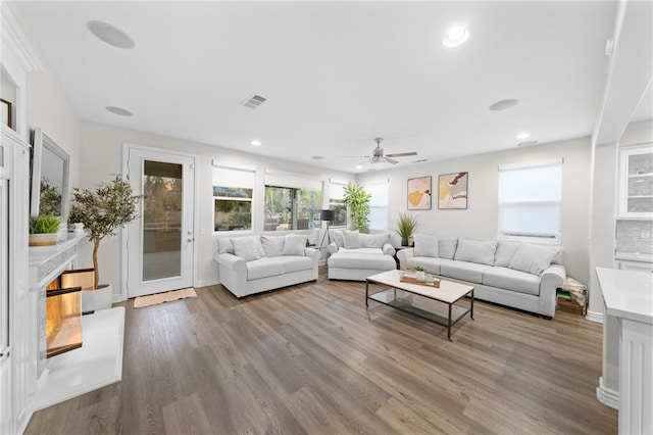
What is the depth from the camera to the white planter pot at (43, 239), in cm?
166.4
